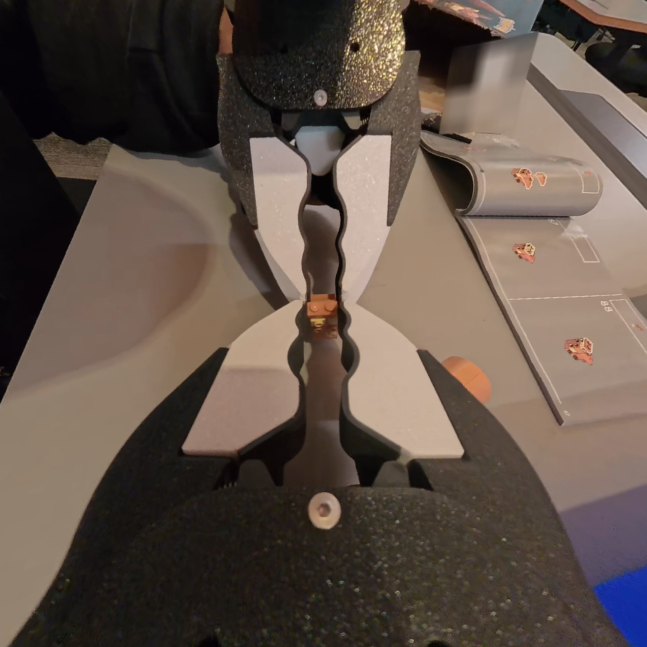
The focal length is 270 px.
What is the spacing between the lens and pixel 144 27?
0.19 metres

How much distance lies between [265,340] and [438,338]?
14.3cm

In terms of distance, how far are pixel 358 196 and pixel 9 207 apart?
223 millimetres

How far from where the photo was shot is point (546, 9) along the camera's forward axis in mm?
1702

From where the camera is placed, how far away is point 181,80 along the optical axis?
0.657ft

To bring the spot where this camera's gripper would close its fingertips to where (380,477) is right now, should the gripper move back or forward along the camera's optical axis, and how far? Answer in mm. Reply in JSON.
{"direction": "back", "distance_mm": 86}

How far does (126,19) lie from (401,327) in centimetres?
28.7

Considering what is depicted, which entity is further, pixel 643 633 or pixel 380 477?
pixel 643 633

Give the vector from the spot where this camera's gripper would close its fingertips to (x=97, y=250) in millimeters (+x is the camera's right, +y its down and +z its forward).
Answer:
(-160, -42, 49)

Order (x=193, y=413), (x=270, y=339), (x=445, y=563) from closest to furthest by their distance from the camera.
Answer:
(x=445, y=563)
(x=193, y=413)
(x=270, y=339)

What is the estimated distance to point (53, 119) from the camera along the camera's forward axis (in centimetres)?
23.5

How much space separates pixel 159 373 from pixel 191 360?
19 millimetres

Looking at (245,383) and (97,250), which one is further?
(97,250)

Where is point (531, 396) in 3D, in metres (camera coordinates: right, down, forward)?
(0.141, 0.050, 0.184)

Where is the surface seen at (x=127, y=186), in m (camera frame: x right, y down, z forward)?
(-0.163, -0.114, 0.226)

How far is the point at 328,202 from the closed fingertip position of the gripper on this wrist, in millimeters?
77

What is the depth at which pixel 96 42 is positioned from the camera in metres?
0.19

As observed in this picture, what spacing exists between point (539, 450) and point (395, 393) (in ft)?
0.51

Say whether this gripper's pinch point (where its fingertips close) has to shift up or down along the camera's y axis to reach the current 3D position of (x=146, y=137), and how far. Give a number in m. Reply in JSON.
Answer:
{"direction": "up", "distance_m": 0.151}

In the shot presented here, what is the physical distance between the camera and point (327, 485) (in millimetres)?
144

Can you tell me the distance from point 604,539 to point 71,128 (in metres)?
0.48

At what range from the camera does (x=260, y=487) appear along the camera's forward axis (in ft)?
0.18

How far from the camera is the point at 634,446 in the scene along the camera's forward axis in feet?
0.58

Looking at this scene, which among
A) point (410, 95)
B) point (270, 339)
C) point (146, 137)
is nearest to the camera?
point (270, 339)

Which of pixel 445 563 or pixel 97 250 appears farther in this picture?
pixel 97 250

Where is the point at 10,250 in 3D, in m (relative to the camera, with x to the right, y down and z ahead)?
(-0.201, -0.047, 0.175)

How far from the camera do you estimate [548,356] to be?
0.648 ft
